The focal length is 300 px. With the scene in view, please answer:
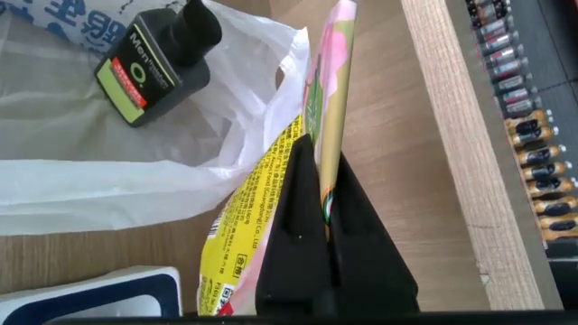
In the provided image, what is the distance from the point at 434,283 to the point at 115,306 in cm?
29.3

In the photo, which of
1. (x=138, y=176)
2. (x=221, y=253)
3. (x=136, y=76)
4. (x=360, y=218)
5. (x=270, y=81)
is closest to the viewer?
(x=360, y=218)

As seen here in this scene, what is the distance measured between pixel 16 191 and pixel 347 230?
0.154m

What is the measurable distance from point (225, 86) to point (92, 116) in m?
0.121

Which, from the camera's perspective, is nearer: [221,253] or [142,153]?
[221,253]

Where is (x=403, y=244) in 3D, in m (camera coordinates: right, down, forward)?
(0.131, 0.095, 0.327)

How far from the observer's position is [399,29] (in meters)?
0.336

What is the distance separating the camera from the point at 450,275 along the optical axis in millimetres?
295

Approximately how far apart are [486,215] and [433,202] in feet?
0.428

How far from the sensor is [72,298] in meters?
0.164

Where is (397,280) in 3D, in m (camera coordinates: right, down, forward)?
(0.025, 0.027, 0.064)

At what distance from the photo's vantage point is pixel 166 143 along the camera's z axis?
0.292 m

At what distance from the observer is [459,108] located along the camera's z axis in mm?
194

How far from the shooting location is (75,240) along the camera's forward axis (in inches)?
8.72

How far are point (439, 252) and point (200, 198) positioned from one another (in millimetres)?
248

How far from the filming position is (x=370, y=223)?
0.077m

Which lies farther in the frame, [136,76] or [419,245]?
[419,245]

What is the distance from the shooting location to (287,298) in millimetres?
62

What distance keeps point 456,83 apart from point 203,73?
185mm

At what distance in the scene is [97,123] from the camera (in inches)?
9.91

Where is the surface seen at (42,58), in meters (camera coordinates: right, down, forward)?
(-0.197, -0.082, 0.235)

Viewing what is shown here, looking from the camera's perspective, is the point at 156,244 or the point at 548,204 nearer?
the point at 156,244

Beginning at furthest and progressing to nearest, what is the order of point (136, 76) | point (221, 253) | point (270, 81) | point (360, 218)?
point (270, 81), point (136, 76), point (221, 253), point (360, 218)
